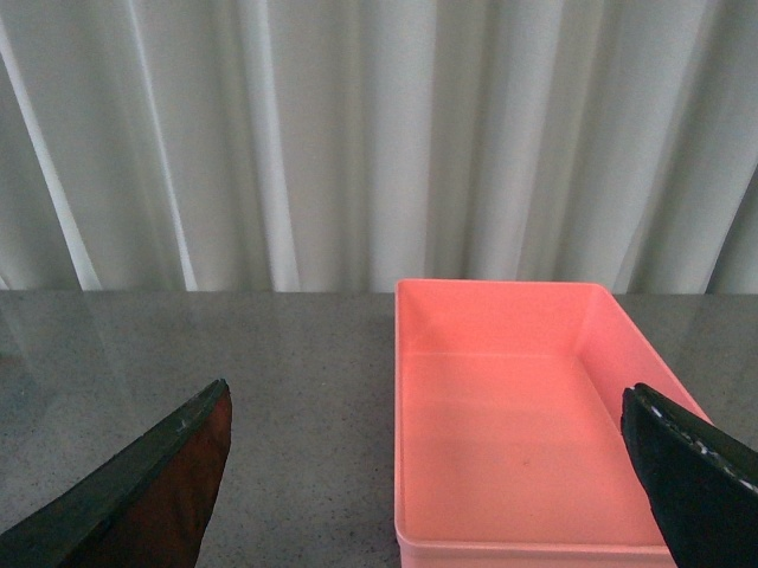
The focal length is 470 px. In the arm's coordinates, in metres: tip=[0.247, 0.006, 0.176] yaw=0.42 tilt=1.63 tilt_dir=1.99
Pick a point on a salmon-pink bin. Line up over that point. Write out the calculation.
Salmon-pink bin: at (514, 473)
Going straight down, the gripper lands: below the picture
Gap right in the picture ≈ 0.113 m
Gap up in the picture ≈ 0.236 m
Picture right, in the arm's axes = (cos(yaw), sin(yaw)) = (cos(0.42), sin(0.42)) = (0.913, 0.408)
Picture up, in the arm's axes = (-sin(yaw), cos(yaw)) = (-0.408, 0.913)
Move = gap right · picture right + gap up · picture up = 0.113 · (0.913, 0.408) + 0.236 · (-0.408, 0.913) = (0.007, 0.262) m
Goal = tip + move = (0.247, 0.006) + (0.007, 0.262) = (0.254, 0.268) m
Length of the move = √(0.007² + 0.262²) = 0.262 m
Lined up to begin with (within 0.02 m)? 0.262 ≥ 0.02, so no
